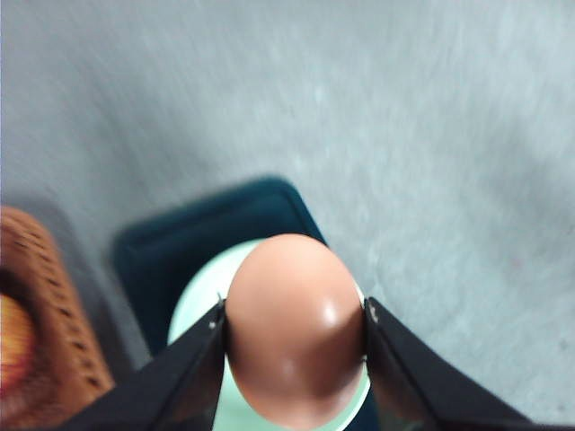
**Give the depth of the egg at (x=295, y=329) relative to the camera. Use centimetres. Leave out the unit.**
10.9

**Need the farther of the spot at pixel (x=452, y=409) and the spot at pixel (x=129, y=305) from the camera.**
spot at pixel (x=129, y=305)

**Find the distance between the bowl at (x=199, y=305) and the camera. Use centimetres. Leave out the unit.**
27.8

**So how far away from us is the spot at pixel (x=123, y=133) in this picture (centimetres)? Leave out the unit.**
35.8

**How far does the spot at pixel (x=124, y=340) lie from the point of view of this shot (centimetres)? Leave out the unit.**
29.9

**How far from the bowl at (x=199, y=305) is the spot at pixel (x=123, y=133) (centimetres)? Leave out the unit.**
17.7

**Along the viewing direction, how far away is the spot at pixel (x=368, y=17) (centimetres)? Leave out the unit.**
48.5

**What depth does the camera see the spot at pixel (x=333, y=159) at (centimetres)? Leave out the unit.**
40.2

